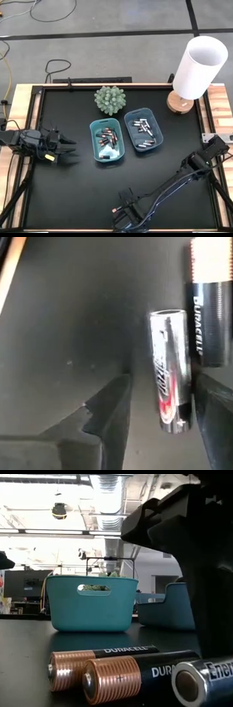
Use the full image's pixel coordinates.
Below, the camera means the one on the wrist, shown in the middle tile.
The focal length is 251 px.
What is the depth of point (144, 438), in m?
0.117
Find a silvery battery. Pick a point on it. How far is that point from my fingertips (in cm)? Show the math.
Where the fingertips would meet: at (158, 385), depth ≈ 10.9 cm
Silvery battery: at (168, 384), depth ≈ 10.1 cm
Forward = object depth − fingertip depth = 10.1 − 10.9 = -0.8 cm
Right of the fingertips ≈ 0.3 cm
Down from the fingertips ≈ -0.2 cm
Total distance = √(forward² + right² + down²) = √((-0.8)² + 0.3² + (-0.2)²) = 0.9 cm
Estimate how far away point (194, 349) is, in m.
0.107
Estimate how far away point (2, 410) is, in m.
0.112
